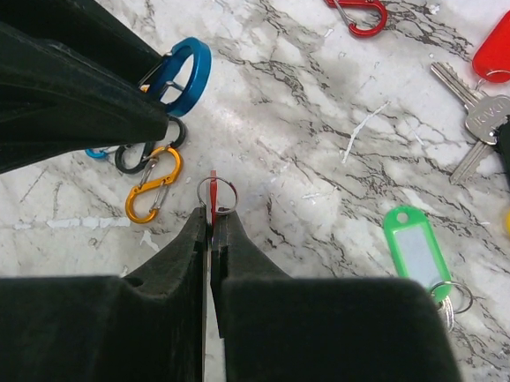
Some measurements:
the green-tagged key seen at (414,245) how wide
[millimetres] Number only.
22
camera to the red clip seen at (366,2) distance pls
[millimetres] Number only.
202
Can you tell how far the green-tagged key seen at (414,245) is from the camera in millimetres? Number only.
175
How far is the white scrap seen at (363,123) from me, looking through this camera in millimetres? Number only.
195
